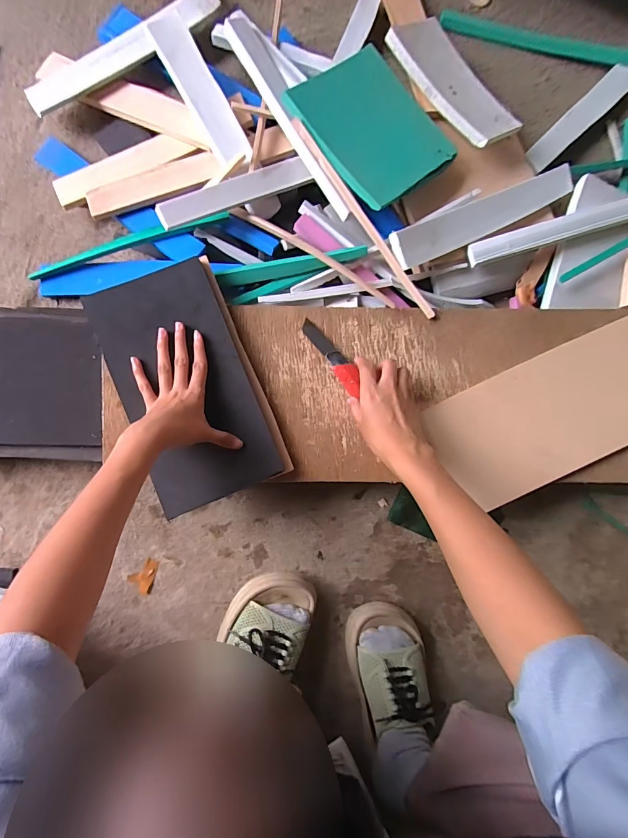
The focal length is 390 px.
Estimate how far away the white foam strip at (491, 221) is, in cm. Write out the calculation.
Edge pixels: (394, 254), (571, 179)
Real size ≈ 25.0 cm
Size in pixels = √((571 − 394)² + (254 − 179)²) = 192 px
Distance from the camera = focal length × real size ÷ size in pixels = 390 × 25.0 ÷ 192 = 50.8 cm
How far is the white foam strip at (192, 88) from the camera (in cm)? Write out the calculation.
Edge pixels: (164, 11), (247, 163)
Real size ≈ 22.4 cm
Size in pixels = √((247 − 164)² + (163 − 11)²) = 173 px
Distance from the camera = focal length × real size ÷ size in pixels = 390 × 22.4 ÷ 173 = 50.5 cm
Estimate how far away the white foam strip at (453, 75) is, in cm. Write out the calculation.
Edge pixels: (403, 24), (497, 140)
Real size ≈ 19.4 cm
Size in pixels = √((497 − 403)² + (140 − 24)²) = 149 px
Distance from the camera = focal length × real size ÷ size in pixels = 390 × 19.4 ÷ 149 = 50.8 cm
